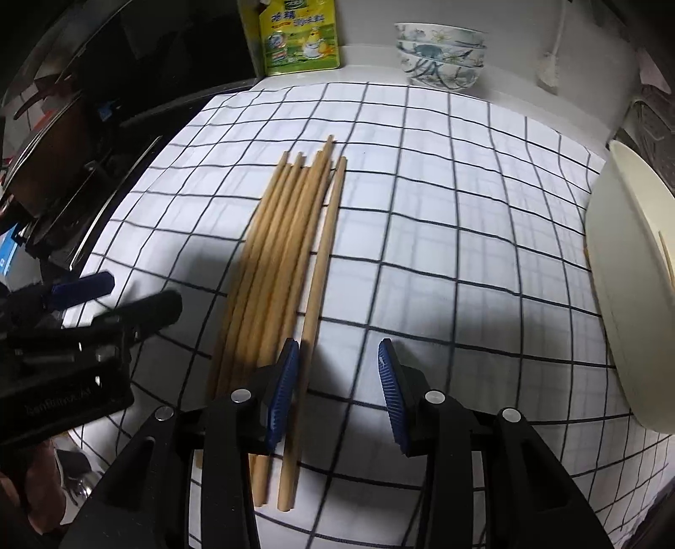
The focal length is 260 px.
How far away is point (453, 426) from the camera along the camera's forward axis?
6.2 cm

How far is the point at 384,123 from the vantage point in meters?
0.21

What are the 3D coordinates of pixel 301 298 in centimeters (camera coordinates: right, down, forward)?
(-2.1, 0.6, 14.5)

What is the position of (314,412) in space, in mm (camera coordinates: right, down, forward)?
(-12, 62, 118)

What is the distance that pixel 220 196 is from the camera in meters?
0.19

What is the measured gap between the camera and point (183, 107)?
0.33m

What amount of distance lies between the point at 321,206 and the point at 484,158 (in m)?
0.16

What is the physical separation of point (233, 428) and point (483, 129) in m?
0.31

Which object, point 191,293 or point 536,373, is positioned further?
point 191,293

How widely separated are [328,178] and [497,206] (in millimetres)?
133

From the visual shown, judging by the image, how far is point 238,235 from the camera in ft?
0.56

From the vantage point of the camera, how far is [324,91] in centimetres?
24.0

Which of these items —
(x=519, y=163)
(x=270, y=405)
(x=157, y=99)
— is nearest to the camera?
(x=270, y=405)

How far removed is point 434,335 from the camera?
0.432 feet

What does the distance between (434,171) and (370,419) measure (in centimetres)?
18.3

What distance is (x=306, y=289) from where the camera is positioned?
0.484ft

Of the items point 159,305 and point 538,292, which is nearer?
point 159,305
